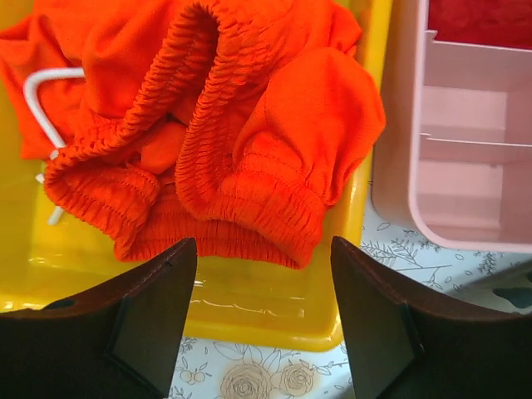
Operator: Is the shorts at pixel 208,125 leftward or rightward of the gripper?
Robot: left
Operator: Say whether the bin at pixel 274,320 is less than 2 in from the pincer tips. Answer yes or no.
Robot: no
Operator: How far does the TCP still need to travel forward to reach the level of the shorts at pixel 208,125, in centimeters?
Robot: about 7 cm
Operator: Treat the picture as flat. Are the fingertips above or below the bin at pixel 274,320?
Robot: above
